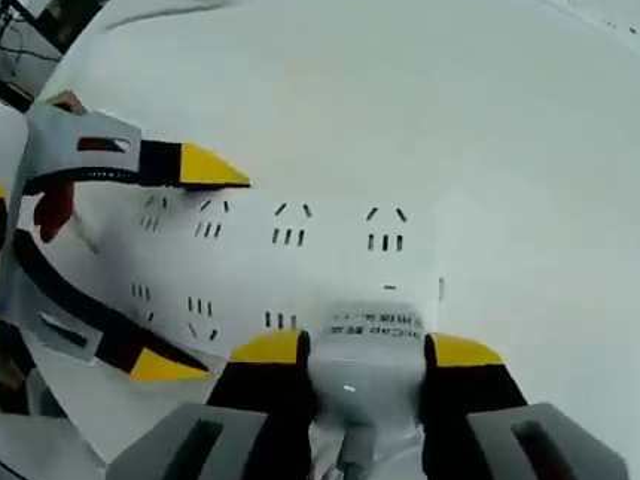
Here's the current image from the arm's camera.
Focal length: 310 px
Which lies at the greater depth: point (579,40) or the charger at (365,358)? point (579,40)
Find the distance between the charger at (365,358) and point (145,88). 28 centimetres
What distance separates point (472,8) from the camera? 18 centimetres
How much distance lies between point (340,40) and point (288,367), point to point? 21 centimetres
